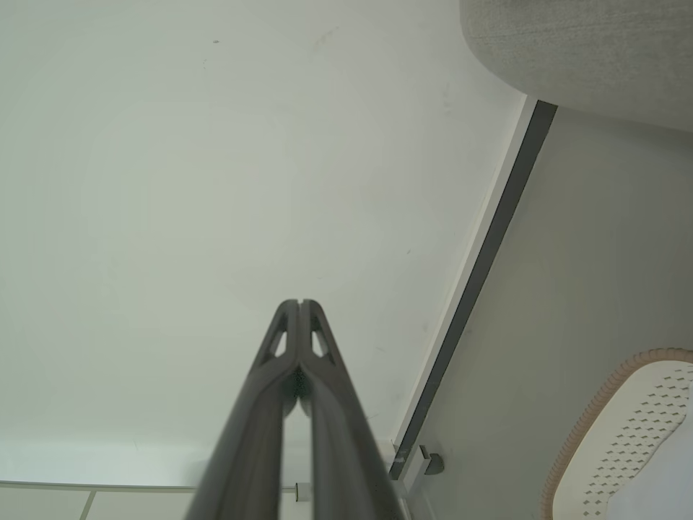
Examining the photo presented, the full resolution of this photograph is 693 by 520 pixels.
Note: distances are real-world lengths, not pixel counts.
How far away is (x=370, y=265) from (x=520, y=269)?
0.959ft

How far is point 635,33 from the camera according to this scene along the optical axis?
0.199m

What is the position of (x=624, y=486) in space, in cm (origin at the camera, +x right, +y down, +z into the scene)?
(33.8, 27.3, 42.4)

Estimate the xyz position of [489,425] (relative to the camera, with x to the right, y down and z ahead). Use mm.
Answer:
(310, 358, 766)

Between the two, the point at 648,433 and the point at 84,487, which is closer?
the point at 648,433

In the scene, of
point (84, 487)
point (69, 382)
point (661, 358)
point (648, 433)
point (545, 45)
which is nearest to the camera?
point (545, 45)

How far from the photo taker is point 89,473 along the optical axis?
3.137 feet

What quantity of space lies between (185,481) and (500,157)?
126.1cm

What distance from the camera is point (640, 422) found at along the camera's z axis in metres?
0.394

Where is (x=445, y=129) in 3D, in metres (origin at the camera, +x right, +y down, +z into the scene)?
(0.171, -0.228, 0.657)

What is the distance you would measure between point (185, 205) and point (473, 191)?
55.0 cm

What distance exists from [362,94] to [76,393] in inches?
37.96

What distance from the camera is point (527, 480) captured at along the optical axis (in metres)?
0.645

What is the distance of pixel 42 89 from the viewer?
0.510 metres

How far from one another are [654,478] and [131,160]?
86.5 centimetres

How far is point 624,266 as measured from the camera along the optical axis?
0.529 m

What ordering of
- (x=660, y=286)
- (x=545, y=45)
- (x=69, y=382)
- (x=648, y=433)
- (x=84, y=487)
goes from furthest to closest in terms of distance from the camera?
(x=84, y=487) > (x=69, y=382) > (x=660, y=286) > (x=648, y=433) > (x=545, y=45)

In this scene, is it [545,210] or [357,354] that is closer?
[545,210]

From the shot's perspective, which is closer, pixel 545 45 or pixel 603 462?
pixel 545 45

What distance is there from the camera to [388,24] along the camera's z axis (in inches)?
22.26

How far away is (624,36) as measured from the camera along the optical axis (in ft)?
0.677

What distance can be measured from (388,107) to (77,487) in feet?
4.267

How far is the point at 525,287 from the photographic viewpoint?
71.2 centimetres
